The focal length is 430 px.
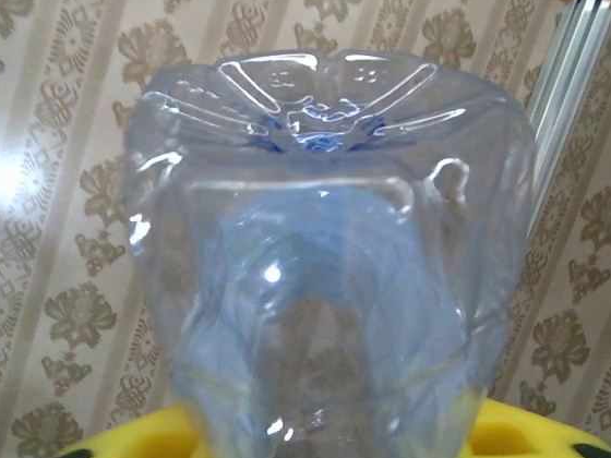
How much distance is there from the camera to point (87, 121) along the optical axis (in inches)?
16.41

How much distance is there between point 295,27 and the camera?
44.0 cm

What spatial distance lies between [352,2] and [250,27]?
0.366 ft

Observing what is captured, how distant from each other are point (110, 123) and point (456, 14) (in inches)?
15.18

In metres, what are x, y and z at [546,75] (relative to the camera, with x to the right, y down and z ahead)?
(0.285, -0.182, 0.492)

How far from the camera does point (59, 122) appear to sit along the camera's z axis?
16.23 inches

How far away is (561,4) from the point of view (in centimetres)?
49.3

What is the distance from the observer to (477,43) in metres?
0.48

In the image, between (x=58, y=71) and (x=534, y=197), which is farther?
(x=534, y=197)

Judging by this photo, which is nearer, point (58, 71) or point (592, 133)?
point (58, 71)

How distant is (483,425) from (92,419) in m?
0.50

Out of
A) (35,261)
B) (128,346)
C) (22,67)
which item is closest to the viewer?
(22,67)

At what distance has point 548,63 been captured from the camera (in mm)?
493

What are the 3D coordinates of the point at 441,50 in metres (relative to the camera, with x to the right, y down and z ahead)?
(0.152, -0.200, 0.473)

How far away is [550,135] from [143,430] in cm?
53.4

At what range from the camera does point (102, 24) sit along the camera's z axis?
406 mm

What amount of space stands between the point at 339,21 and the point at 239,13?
4.07 inches

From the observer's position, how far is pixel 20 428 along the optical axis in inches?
17.69

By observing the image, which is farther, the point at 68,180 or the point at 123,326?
the point at 123,326

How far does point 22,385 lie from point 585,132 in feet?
2.15

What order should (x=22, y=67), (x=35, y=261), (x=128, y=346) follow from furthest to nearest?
(x=128, y=346), (x=35, y=261), (x=22, y=67)

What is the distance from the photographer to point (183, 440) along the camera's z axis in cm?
7.1

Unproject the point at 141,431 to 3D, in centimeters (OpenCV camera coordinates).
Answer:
(-2.7, 3.3, 7.0)
